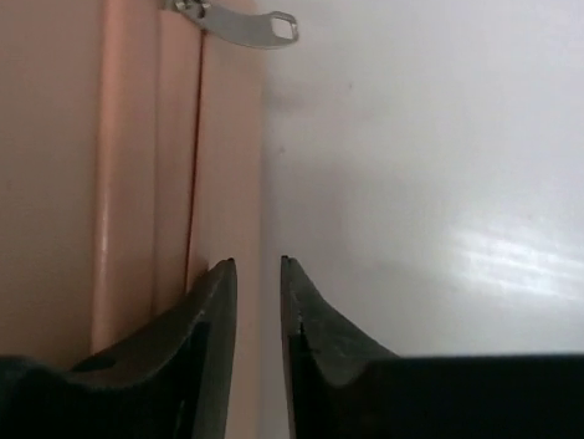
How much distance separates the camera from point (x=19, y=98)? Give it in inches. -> 3.5in.
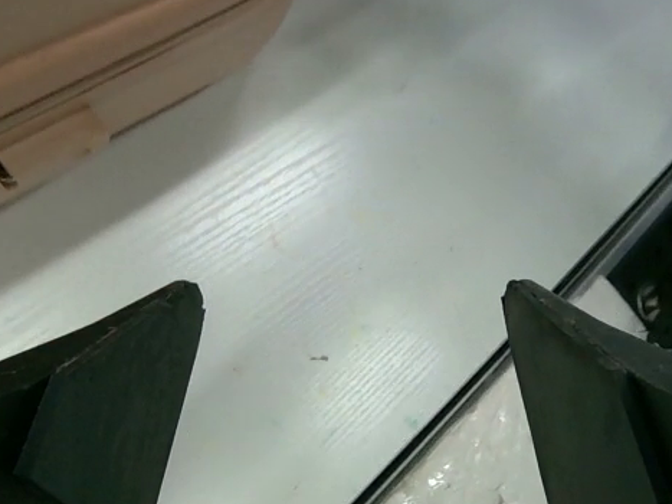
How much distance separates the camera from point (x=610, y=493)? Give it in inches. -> 3.4in.
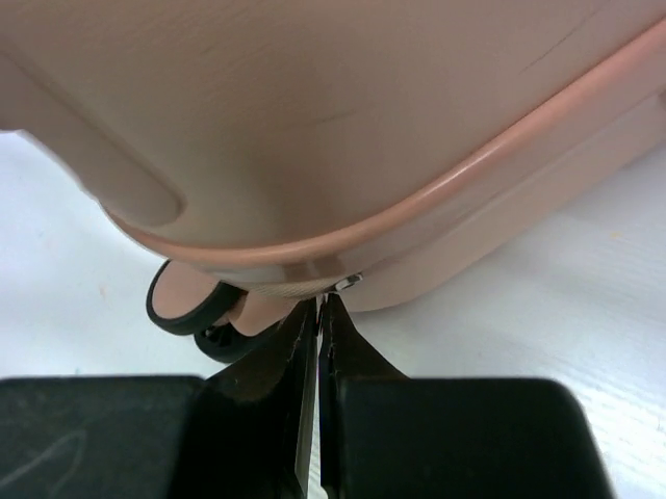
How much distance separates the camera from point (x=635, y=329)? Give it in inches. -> 6.9in.
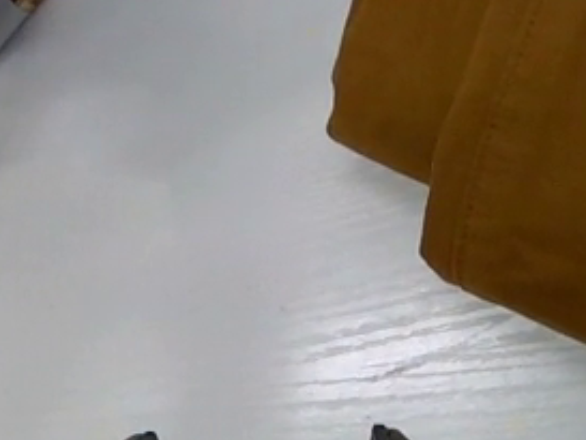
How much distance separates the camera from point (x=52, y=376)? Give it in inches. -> 12.6in.
